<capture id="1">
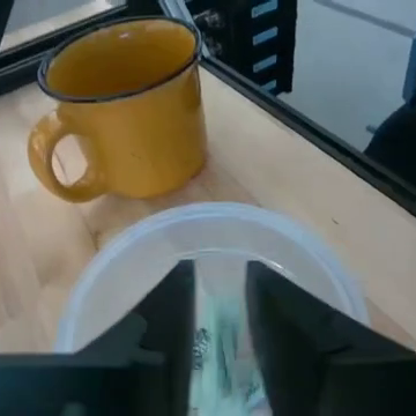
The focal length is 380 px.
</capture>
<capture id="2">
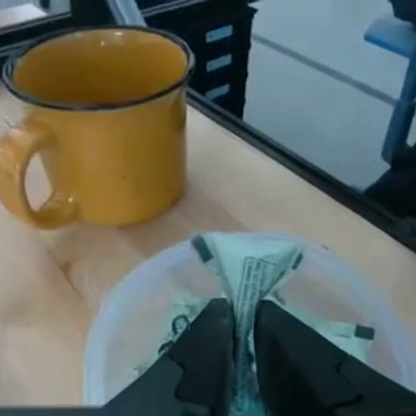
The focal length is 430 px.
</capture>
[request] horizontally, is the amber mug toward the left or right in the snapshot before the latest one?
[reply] left
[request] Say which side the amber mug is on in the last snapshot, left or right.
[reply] left
